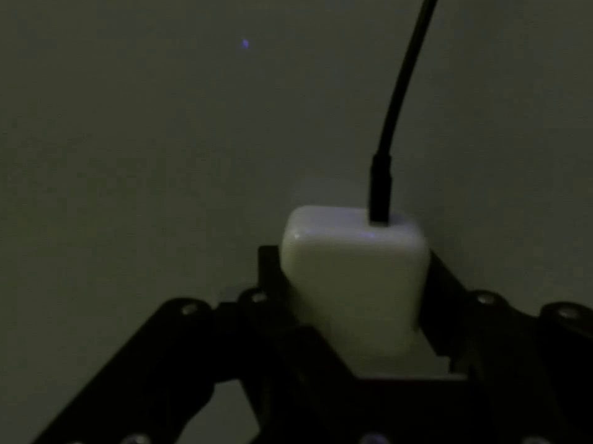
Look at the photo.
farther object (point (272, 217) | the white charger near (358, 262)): point (272, 217)
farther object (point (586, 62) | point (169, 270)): point (169, 270)
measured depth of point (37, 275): 18.8 cm
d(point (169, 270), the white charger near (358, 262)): 8.3 cm
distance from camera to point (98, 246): 18.3 cm
